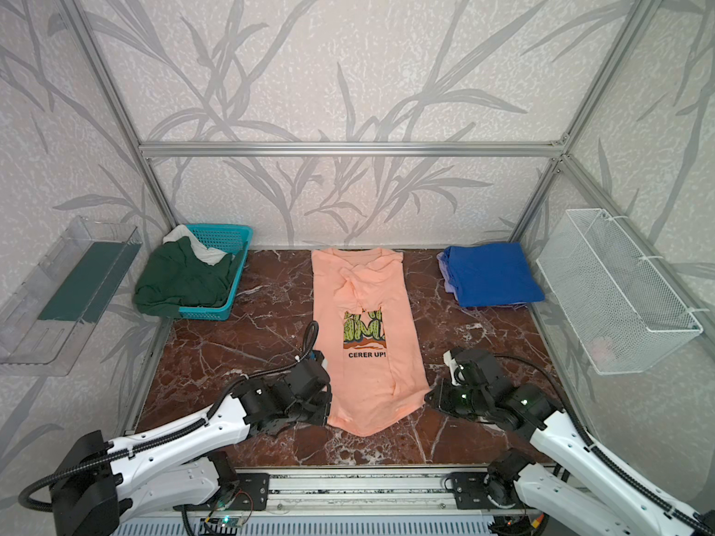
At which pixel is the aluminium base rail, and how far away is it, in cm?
(457, 509), 73.3 cm
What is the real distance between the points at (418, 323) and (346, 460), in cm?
43.8
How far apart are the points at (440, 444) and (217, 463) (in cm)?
51.3
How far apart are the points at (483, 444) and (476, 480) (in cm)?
8.6
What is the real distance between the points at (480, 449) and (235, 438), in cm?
59.7
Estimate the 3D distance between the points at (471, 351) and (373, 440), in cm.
34.9
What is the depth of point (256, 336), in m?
1.02
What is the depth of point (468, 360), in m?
0.62
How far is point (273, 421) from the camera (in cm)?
55.9
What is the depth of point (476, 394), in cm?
64.5
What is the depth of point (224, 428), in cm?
50.6
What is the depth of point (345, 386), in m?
0.90
